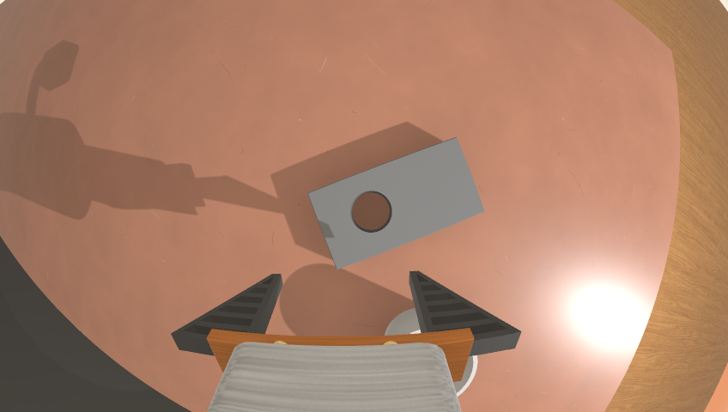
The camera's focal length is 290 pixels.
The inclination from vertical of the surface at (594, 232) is 90 deg.
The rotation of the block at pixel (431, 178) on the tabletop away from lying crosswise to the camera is 21 deg.
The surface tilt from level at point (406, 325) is 85 deg.
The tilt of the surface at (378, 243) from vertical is 90 deg.
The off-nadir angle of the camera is 1 deg.
